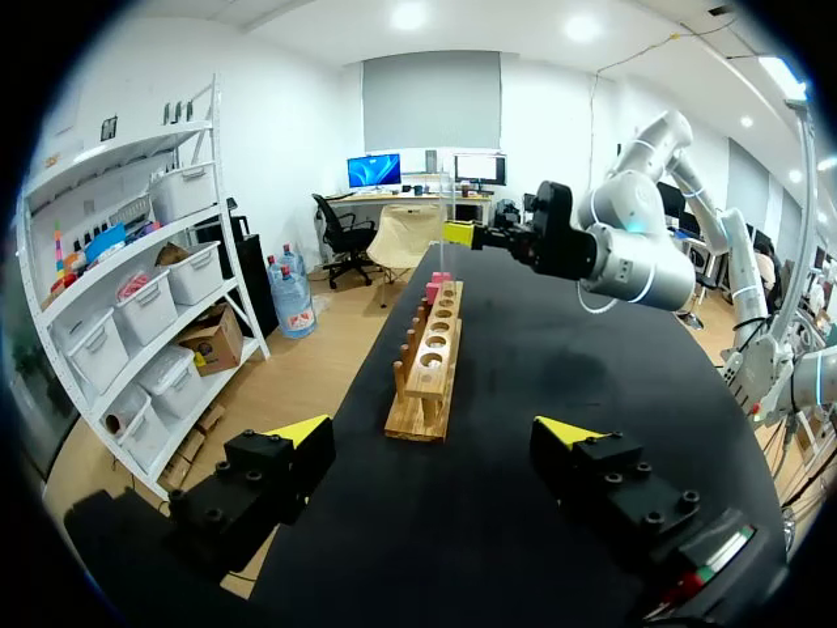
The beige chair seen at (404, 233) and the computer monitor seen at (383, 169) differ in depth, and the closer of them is the beige chair.
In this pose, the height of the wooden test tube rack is 0.09 m.
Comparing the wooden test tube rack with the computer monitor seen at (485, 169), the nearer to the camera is the wooden test tube rack.
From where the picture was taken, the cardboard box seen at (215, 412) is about 1.07 m away.
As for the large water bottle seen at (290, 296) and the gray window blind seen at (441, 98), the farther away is the gray window blind.
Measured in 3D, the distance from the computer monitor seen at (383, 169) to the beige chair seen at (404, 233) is 1.14 m.
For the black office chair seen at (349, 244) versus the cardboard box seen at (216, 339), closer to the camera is the cardboard box.
